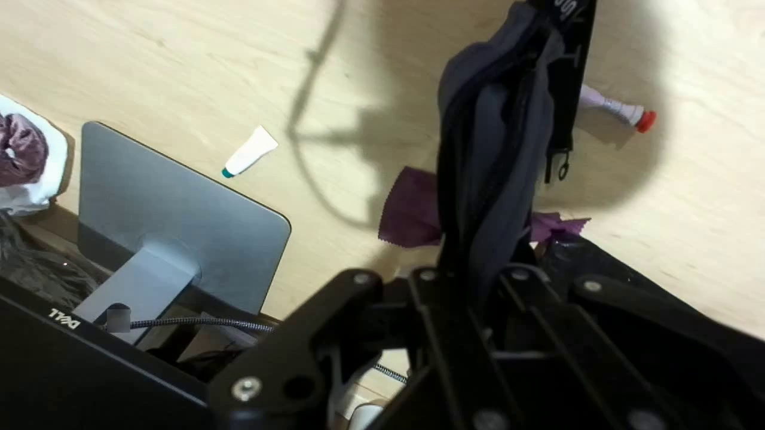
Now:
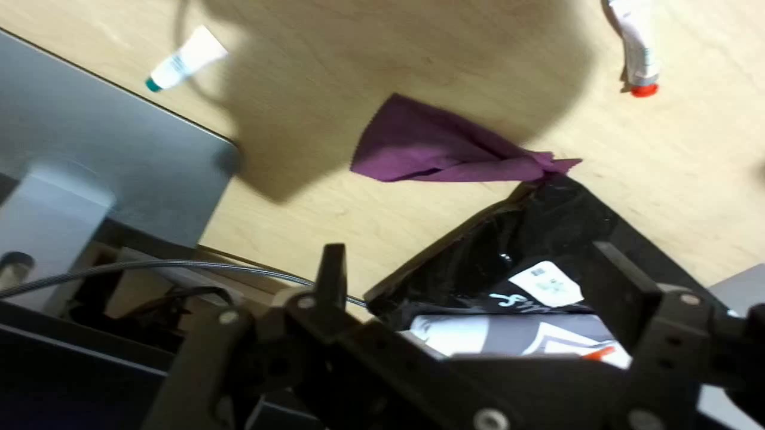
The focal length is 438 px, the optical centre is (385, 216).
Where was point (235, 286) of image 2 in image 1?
hidden
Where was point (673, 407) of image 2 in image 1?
on the gripper
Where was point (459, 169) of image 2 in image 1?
hidden
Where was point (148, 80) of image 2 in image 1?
[223, 169]
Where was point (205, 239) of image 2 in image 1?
[266, 307]
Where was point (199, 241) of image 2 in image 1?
[261, 309]
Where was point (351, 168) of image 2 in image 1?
[379, 236]
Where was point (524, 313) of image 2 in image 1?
hidden
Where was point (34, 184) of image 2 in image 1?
[144, 256]
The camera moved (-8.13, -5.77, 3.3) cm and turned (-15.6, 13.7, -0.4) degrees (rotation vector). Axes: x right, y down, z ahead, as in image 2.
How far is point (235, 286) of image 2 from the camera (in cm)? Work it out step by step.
Same point in image 1: hidden, so can't triangulate
Depth ≈ 51.4 cm
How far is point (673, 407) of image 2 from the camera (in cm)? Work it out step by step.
Same point in image 1: it moves with the camera, so can't triangulate
Depth ≈ 7.2 cm
